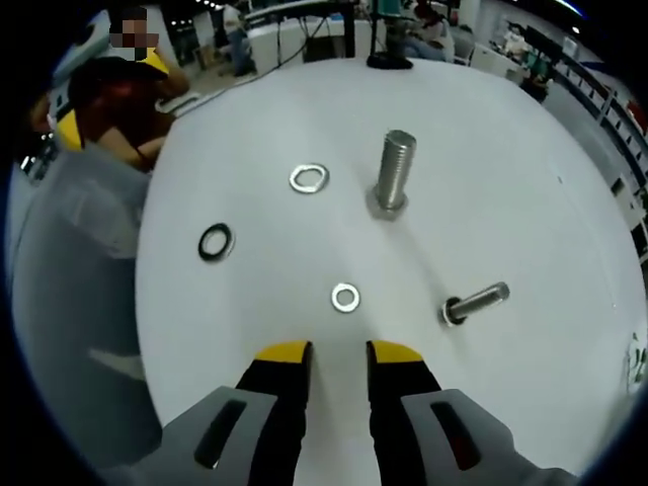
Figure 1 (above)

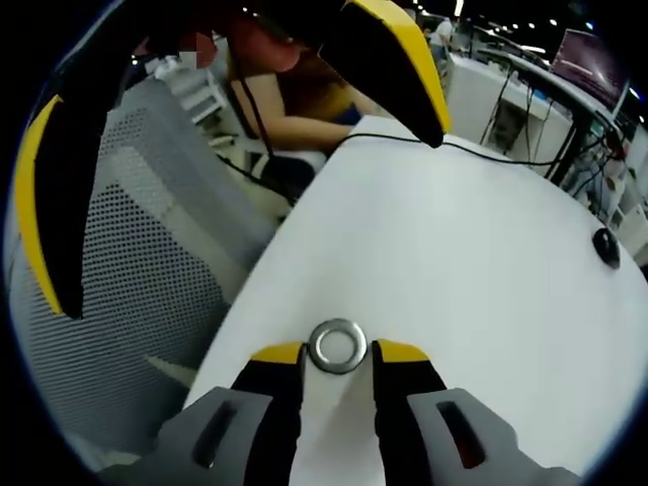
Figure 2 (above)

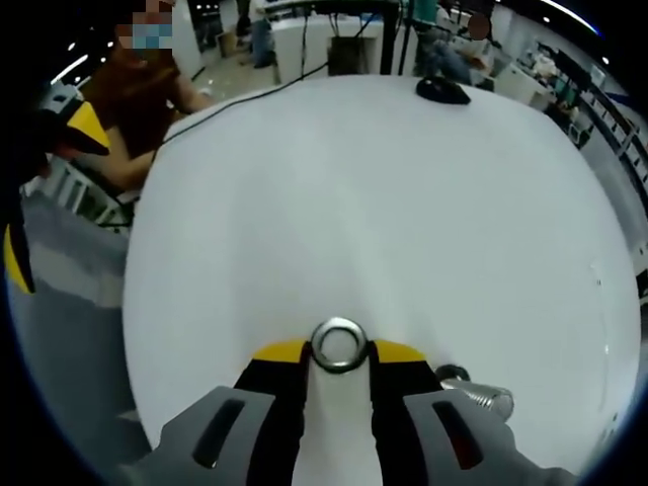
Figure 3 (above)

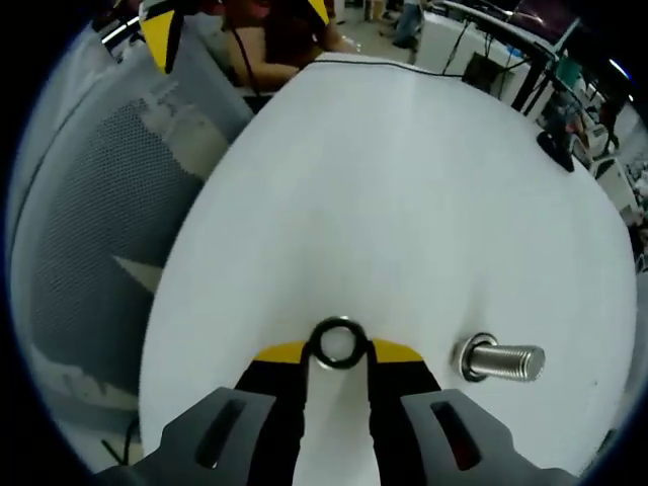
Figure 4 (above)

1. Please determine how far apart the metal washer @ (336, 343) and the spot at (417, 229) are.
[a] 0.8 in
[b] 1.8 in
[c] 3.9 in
[c]
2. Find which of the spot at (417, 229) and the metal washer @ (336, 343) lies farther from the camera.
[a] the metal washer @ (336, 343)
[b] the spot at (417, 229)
[b]
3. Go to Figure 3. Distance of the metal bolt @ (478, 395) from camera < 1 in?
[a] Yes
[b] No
[b]
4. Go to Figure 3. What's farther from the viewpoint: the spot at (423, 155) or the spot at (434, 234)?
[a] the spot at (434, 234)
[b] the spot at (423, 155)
[b]
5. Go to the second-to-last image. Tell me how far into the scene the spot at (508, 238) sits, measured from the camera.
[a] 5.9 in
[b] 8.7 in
[a]
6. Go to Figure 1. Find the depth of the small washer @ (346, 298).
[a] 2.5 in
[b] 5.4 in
[b]
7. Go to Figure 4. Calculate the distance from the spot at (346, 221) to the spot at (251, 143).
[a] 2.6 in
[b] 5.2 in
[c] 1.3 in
[b]
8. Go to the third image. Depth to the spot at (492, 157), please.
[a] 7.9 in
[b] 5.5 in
[a]
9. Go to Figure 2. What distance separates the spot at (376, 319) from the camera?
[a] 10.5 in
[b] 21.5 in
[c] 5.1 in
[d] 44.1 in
[c]
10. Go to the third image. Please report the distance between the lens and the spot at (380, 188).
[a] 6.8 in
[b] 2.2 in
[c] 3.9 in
[a]
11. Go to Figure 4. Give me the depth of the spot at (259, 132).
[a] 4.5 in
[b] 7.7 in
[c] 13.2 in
[b]
